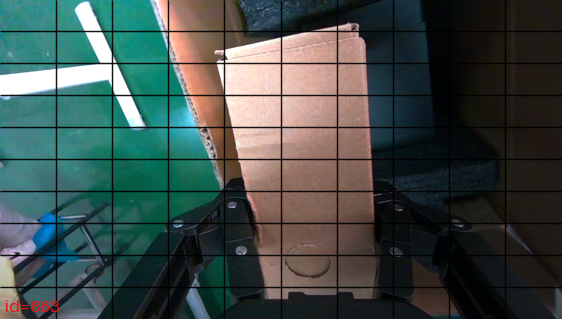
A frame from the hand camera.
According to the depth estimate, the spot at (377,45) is 16.1 inches from the camera.
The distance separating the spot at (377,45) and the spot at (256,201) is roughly 14.4 inches.
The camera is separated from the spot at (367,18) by 15.5 inches.
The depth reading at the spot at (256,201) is 5.1 inches.
